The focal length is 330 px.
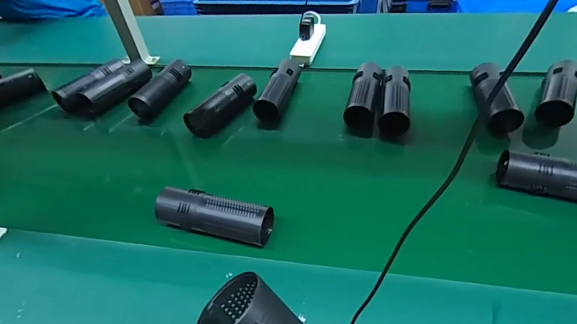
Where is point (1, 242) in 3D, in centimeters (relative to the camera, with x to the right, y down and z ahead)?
(-41.9, 11.8, 47.7)

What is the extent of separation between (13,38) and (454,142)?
1481 millimetres

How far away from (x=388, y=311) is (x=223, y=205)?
24.3 cm

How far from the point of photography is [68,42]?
1.329 meters

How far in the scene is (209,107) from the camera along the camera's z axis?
632mm

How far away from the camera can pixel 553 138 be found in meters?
0.626

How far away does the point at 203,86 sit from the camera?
85.2cm

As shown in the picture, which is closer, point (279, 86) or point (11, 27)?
point (279, 86)

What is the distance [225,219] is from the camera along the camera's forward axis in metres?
0.438

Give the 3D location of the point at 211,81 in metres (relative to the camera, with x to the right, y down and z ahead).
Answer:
(-0.205, -0.214, 0.870)

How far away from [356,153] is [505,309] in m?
0.351

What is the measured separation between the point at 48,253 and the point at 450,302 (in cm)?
53.7

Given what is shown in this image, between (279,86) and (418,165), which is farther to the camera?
(279,86)

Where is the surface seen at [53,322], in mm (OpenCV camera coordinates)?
(-283, 194, 395)

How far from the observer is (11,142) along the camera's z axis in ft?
2.775

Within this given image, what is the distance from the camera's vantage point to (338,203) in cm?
66.2

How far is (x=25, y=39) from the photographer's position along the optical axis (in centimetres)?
121.1

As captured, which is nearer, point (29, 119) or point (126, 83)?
point (126, 83)

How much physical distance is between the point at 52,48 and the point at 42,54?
0.147 feet

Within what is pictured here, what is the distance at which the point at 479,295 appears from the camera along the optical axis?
38.7 cm

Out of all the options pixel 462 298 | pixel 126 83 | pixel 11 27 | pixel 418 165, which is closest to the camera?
pixel 462 298

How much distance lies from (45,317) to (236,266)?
0.236 meters

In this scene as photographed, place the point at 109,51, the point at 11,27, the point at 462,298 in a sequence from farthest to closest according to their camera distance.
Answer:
the point at 109,51, the point at 11,27, the point at 462,298
